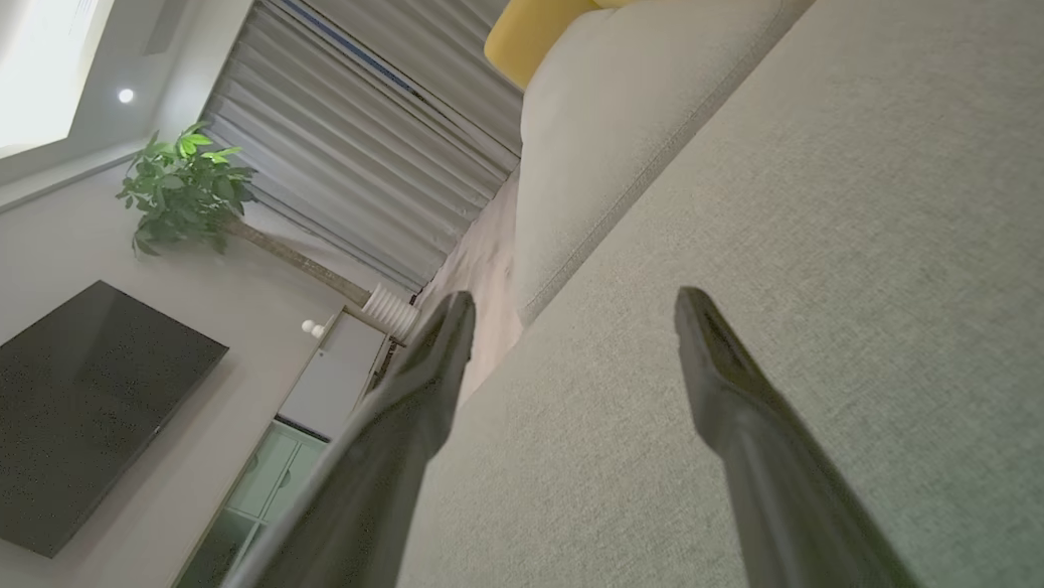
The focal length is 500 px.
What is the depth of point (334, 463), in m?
0.067
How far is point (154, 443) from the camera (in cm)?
222.2
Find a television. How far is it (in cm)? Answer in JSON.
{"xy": [54, 418], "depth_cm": 194.1}
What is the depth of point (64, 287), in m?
2.429
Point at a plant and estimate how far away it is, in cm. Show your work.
Location: (181, 185)
Endpoints: (152, 255), (212, 142)
Size in pixels = sqrt((212 - 152)**2 + (255 - 142)**2) = 128 px
True size ~ 79.0 cm
Depth = focal length * true size / size in pixels = 500 * 79.0 / 128 = 308.6 cm
